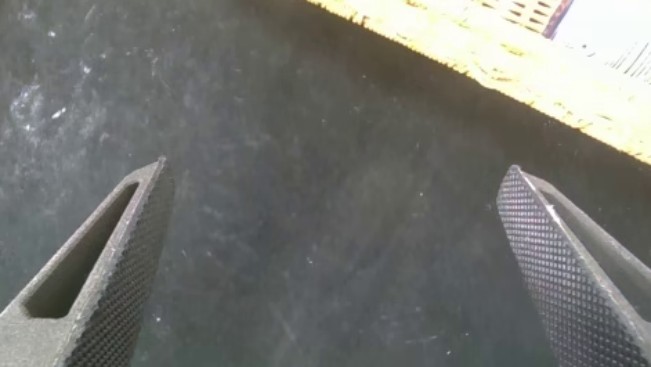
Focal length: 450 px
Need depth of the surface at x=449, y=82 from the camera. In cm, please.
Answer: approximately 27.4 centimeters
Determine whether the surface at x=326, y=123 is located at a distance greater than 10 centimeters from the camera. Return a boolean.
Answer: true
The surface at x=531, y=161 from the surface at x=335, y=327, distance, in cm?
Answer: approximately 15.0 centimeters
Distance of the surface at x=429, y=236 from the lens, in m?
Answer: approximately 0.267 meters
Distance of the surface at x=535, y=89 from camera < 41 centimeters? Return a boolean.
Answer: true
